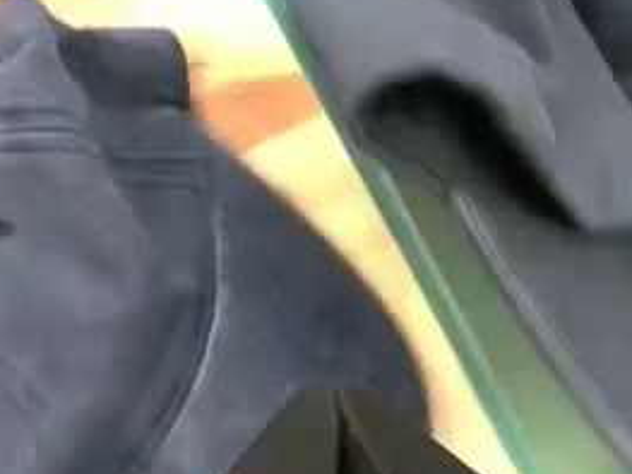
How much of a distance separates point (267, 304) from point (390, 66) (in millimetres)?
83

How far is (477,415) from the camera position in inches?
9.87

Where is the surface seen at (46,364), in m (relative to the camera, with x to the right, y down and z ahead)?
(-0.074, 0.035, 0.209)

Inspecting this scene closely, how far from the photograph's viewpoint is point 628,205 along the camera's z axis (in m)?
0.20

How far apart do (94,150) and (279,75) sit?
72 mm

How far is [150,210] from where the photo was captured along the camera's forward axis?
0.22 m

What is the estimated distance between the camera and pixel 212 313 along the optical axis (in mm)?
225

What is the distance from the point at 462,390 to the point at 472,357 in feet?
0.04

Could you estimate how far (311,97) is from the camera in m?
0.26

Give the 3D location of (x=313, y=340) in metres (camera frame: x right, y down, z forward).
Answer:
(-0.001, 0.031, 0.234)

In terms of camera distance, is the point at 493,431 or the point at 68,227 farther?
the point at 493,431

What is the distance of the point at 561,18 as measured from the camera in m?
0.21

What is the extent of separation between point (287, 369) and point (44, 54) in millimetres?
112

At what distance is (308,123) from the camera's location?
0.26 metres

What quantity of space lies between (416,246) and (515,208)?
50 mm

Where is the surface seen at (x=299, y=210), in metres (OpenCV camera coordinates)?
(-0.006, -0.008, 0.252)

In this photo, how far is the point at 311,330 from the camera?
23.4 cm

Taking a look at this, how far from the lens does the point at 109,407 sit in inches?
8.28

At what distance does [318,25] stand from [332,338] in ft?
0.30
